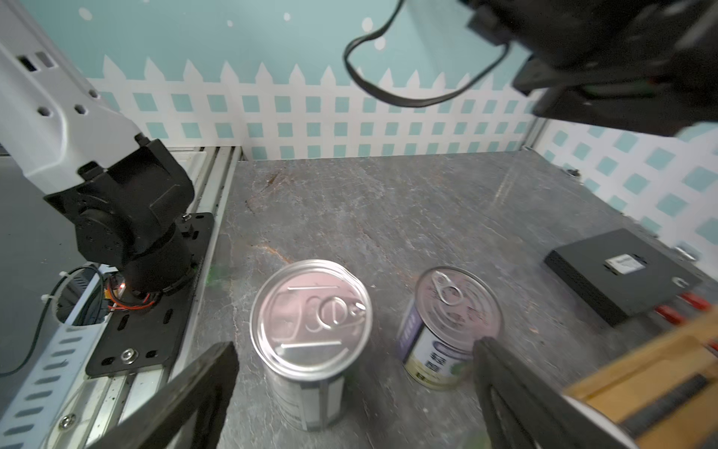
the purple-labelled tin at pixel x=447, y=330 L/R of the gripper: right
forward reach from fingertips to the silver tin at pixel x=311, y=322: 2 inches
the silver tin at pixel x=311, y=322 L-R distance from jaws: left by 1 inch
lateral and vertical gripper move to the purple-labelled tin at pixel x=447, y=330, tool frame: right by 3 inches and down by 3 inches
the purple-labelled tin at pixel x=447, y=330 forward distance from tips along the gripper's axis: 3 inches
